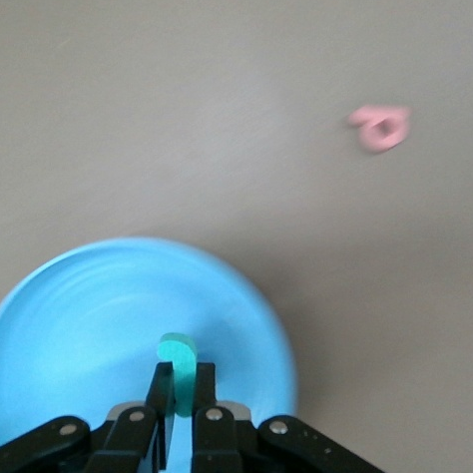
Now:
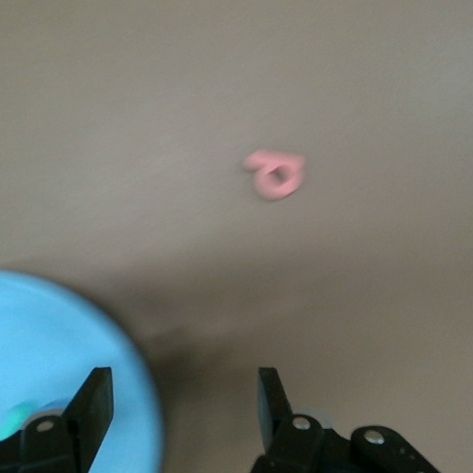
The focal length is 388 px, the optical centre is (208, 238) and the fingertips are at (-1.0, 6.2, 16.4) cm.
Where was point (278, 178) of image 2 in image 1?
[384, 130]
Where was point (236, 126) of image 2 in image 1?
[340, 84]
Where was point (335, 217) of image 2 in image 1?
[442, 164]
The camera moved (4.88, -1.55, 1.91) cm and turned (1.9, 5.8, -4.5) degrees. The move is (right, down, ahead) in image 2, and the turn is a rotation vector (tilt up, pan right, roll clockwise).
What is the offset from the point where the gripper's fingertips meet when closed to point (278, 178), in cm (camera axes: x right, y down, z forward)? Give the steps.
Same point in image 1: (384, 130)
Lens distortion: small
Without the rotation = (384, 130) rotated by (-1.9, -5.8, 4.5) degrees = (344, 160)
Shift in x = 344 - 278 = 66 px
Pixels from centre = 344 - 208 = 136 px
Depth = (focal length · move right - pixels from centre · move ahead) / shift = (388 · 4.88 - 136 · 1.91) / 66 = (1893.44 - 259.76) / 66 = 1633.68 / 66 = 24.8 cm
Right of the camera = (x - centre x) · depth / focal length = (278 - 208) · 24.8 / 388 = 4.5 cm
Down from the camera = (y - centre y) · depth / focal length = (178 - 238) · 24.8 / 388 = -3.8 cm
Offset = (right, down, depth) - fingertips = (4.5, -3.8, 24.8) - (-1.0, 6.2, 16.4) = (5.5, -10.0, 8.4) cm
Between the fingers? no
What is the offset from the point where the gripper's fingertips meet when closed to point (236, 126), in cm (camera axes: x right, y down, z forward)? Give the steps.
Same point in image 1: (340, 84)
Lens distortion: small
Without the rotation = (340, 84) rotated by (-1.9, -5.8, 4.5) degrees = (307, 112)
Shift in x = 307 - 236 = 71 px
Pixels from centre = 307 - 208 = 99 px
Depth = (focal length · move right - pixels from centre · move ahead) / shift = (388 · 4.88 - 99 · 1.91) / 71 = (1893.44 - 189.09) / 71 = 1704.35 / 71 = 24.0 cm
Right of the camera = (x - centre x) · depth / focal length = (236 - 208) · 24.0 / 388 = 1.7 cm
Down from the camera = (y - centre y) · depth / focal length = (126 - 238) · 24.0 / 388 = -6.9 cm
Offset = (right, down, depth) - fingertips = (1.7, -6.9, 24.0) - (-1.0, 6.2, 16.4) = (2.7, -13.1, 7.6) cm
Between the fingers? no
